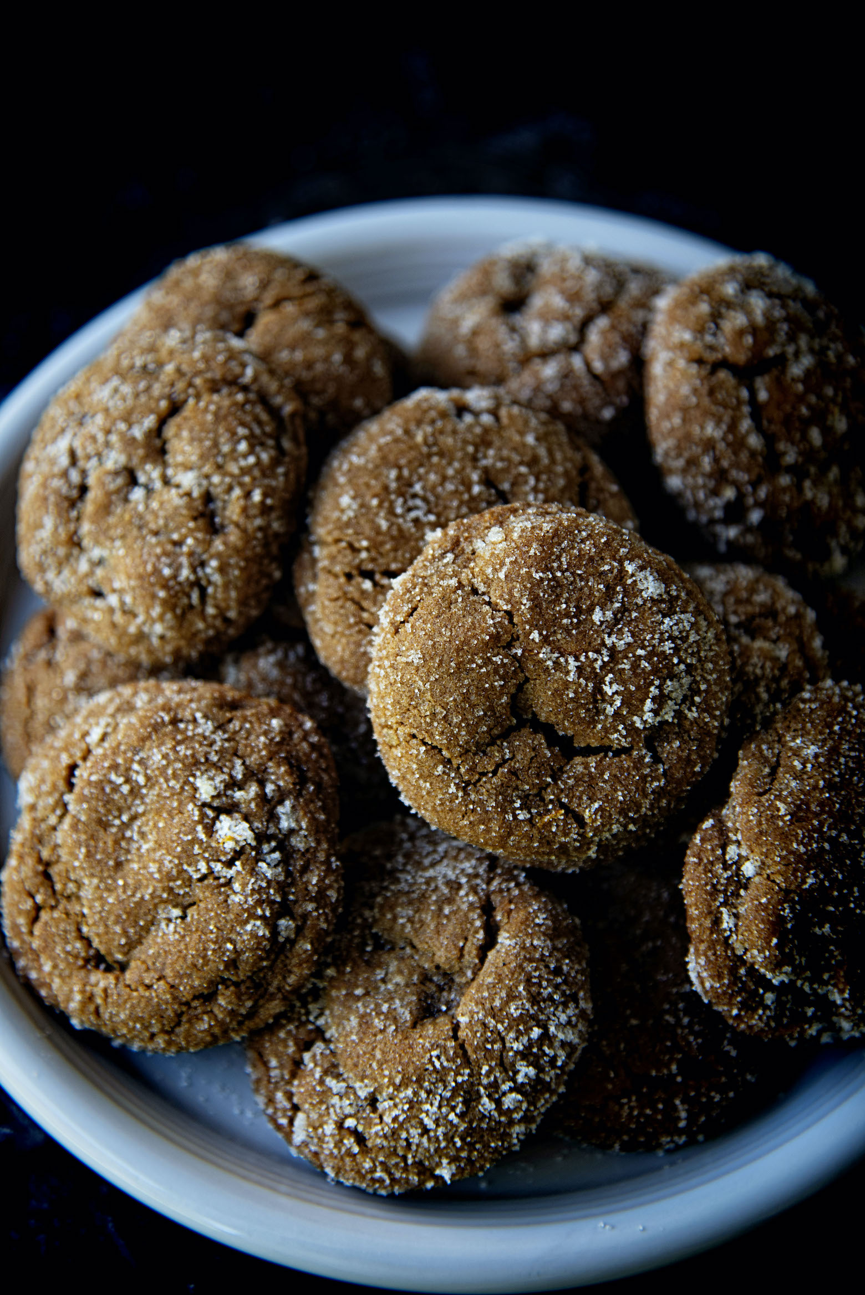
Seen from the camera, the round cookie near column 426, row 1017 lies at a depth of 0.21 meters.
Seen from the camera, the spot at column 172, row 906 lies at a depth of 0.21 meters.
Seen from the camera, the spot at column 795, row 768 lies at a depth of 0.21 meters.
